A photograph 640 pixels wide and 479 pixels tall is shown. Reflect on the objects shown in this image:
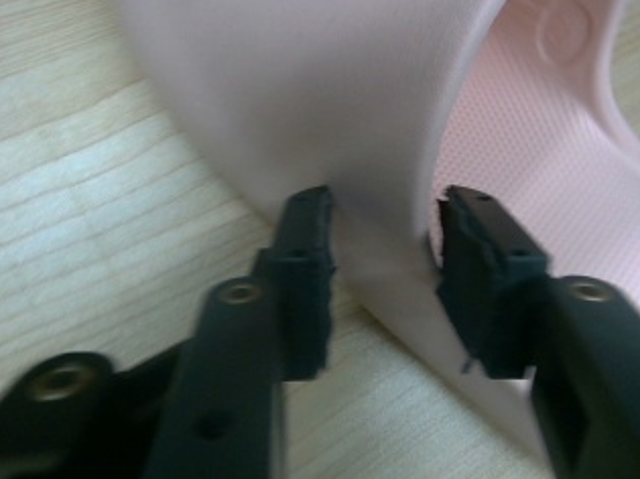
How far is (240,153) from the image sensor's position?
4.99 inches

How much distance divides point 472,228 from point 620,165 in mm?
105

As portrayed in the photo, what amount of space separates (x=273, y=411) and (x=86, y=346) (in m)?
0.090

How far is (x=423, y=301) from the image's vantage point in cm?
10.7

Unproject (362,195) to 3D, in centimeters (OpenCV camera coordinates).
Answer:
(1.0, -1.0, 10.1)

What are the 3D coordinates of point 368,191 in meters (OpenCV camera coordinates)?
(0.011, -0.011, 0.100)

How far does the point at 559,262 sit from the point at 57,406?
139 millimetres

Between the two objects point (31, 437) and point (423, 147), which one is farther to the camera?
point (423, 147)

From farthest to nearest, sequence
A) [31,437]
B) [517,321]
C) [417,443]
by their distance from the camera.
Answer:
[417,443] → [517,321] → [31,437]

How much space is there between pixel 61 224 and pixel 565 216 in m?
0.159

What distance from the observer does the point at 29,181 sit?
5.27 inches

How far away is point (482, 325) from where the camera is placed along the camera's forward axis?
0.081 meters

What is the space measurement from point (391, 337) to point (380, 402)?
19 mm

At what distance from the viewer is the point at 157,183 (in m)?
0.137

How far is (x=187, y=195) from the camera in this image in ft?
0.450

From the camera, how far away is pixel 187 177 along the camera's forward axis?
138 mm

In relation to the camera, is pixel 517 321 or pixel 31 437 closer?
pixel 31 437

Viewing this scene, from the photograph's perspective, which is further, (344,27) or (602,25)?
(602,25)

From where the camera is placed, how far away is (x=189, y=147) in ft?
0.462

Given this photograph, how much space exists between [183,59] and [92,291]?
71 mm

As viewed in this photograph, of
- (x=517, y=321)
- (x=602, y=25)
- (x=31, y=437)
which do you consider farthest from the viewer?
(x=602, y=25)

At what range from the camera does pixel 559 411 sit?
0.219 feet

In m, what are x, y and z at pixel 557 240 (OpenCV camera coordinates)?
(0.080, 0.000, 0.142)
